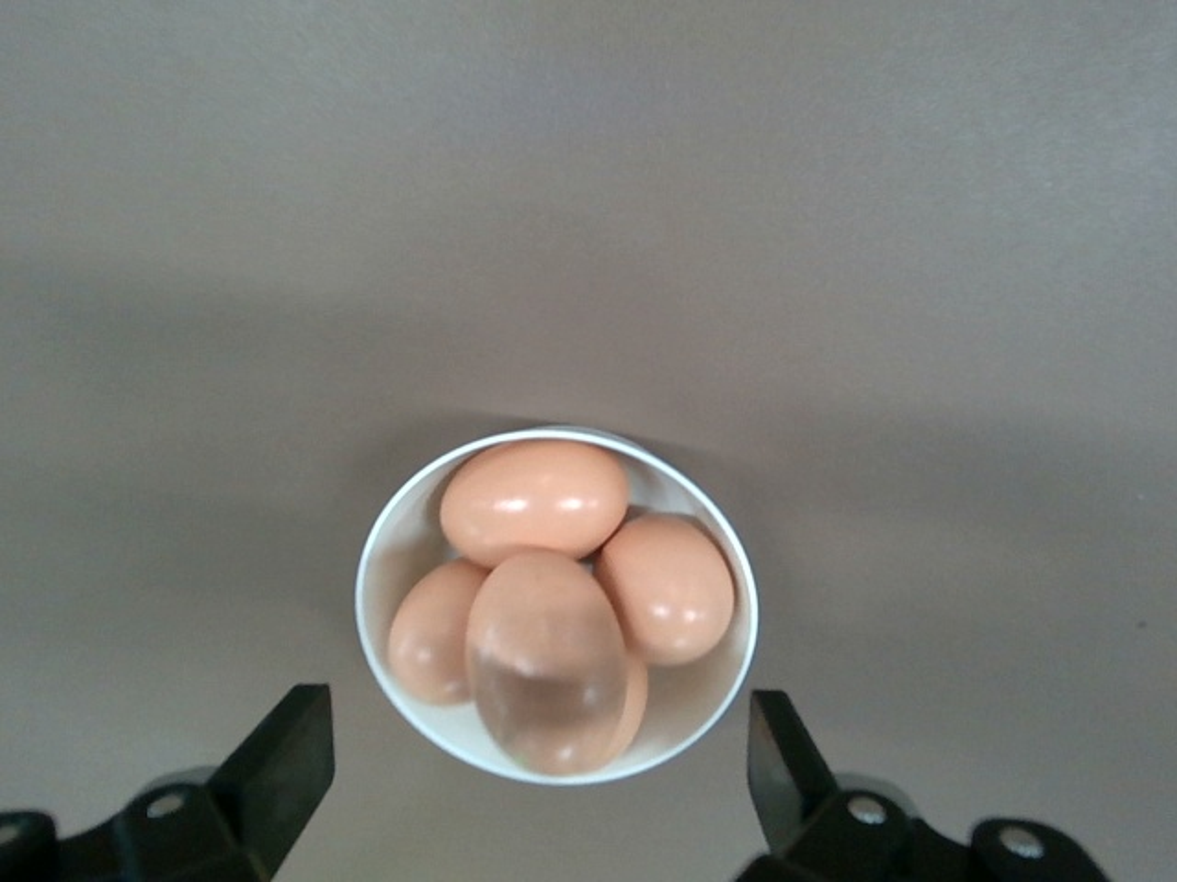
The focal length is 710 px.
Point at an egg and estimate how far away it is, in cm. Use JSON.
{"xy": [554, 495], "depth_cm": 20.8}
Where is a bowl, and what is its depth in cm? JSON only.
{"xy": [692, 693], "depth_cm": 22.5}
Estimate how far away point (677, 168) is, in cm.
21.6
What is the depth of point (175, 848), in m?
0.096
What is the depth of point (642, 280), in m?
0.226
